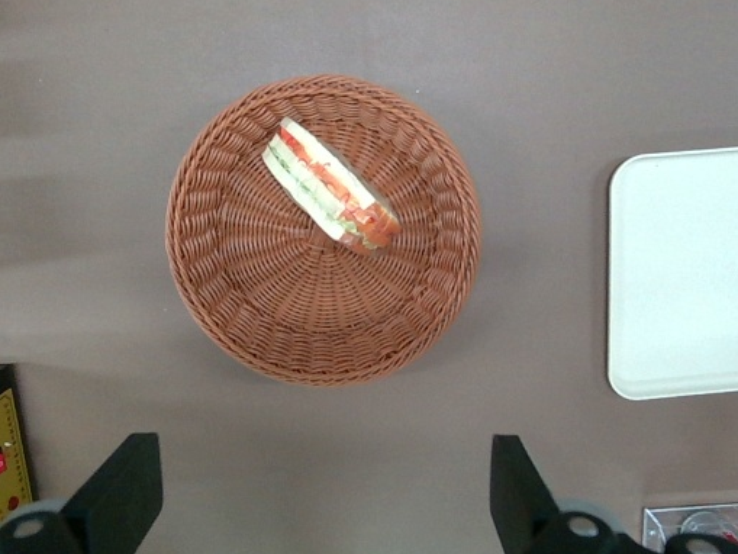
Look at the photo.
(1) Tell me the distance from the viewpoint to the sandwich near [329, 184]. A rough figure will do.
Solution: Roughly 0.46 m from the viewpoint.
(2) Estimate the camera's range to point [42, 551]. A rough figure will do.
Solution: About 0.10 m.
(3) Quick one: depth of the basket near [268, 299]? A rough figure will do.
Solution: The depth is 0.58 m.
